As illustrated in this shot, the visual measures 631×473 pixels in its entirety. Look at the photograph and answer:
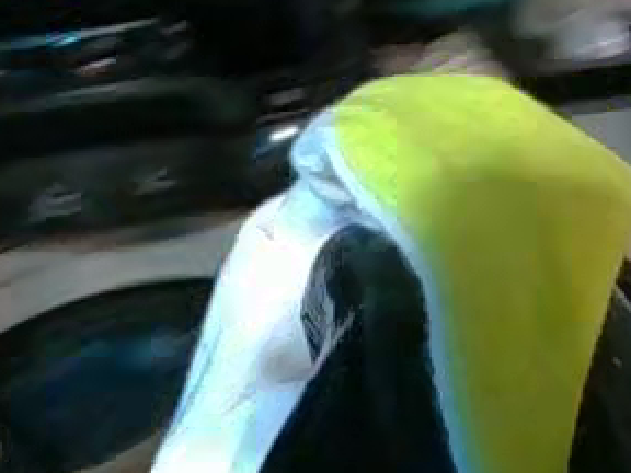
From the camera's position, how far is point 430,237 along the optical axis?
0.069 metres

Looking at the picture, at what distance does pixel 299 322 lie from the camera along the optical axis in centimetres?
9.8

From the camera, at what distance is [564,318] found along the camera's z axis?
63 millimetres

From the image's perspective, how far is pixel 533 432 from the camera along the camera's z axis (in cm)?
6.0

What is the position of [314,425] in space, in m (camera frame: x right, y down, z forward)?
(0.000, 0.013, 0.061)

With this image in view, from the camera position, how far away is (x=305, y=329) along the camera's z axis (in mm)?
93

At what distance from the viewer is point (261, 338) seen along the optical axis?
108 millimetres

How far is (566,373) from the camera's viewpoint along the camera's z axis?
0.202 feet

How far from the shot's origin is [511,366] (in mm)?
61

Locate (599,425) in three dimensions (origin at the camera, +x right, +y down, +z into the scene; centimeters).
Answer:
(1.9, 1.3, 5.9)

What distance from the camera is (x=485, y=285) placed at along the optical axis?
6.5 centimetres

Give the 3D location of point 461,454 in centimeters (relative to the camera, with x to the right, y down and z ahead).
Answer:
(1.0, 1.5, 5.9)
